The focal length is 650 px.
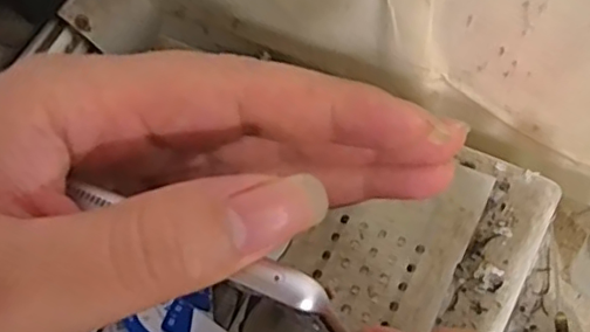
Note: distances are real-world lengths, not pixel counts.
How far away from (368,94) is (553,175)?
39.6 centimetres

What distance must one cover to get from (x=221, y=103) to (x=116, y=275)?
0.156 ft

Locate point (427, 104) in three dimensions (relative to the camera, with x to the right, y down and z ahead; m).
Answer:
(0.109, -0.050, 0.528)

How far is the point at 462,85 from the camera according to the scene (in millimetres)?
493

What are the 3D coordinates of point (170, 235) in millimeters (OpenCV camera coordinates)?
(-23, 14, 131)

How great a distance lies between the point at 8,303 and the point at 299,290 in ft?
0.180

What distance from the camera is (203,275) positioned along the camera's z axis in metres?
0.135

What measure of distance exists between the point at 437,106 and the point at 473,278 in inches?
8.73

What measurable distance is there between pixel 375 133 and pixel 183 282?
6.1cm

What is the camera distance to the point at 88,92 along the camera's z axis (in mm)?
154

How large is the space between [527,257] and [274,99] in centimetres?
23.7

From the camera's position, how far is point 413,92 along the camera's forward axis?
20.38 inches

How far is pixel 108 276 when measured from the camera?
13.1 centimetres

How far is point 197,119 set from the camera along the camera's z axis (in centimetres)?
15.8

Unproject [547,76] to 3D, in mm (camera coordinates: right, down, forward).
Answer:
(172, -62, 432)

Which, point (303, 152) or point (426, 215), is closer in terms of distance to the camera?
point (303, 152)

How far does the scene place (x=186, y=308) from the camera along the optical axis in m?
0.424

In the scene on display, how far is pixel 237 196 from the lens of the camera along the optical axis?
136mm

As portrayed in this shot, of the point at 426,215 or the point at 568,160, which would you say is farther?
the point at 568,160

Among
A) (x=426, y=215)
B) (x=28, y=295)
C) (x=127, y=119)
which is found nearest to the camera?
(x=28, y=295)

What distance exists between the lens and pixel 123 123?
15.7 cm

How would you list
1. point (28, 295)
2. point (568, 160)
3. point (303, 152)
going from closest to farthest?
point (28, 295)
point (303, 152)
point (568, 160)
